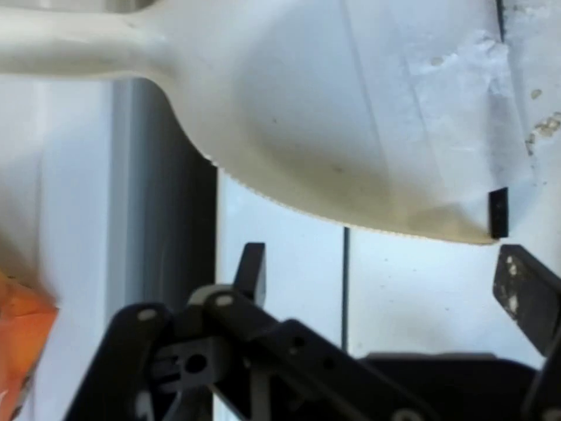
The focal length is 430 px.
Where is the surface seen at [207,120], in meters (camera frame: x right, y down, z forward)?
(-0.038, -0.046, 0.223)

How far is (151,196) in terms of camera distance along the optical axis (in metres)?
0.28

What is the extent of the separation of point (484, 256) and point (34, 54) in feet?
0.91

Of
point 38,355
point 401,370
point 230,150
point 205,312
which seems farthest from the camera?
point 38,355

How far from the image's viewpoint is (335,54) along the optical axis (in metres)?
0.27

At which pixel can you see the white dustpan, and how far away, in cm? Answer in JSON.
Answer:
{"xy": [295, 128], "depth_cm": 27.2}

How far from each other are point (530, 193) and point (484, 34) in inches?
4.28

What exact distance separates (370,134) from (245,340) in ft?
0.67

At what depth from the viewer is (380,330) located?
0.28 metres

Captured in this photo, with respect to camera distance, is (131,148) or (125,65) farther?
(131,148)

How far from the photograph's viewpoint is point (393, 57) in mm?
271

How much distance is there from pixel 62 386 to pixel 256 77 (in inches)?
8.78

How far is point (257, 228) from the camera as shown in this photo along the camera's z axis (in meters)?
0.28

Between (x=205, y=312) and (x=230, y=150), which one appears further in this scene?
(x=230, y=150)

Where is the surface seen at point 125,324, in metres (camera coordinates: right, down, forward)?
(-0.037, 0.027, 0.105)

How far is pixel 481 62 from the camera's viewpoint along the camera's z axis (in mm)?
274

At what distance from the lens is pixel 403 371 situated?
9.0cm

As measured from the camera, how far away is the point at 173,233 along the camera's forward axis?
0.28 meters
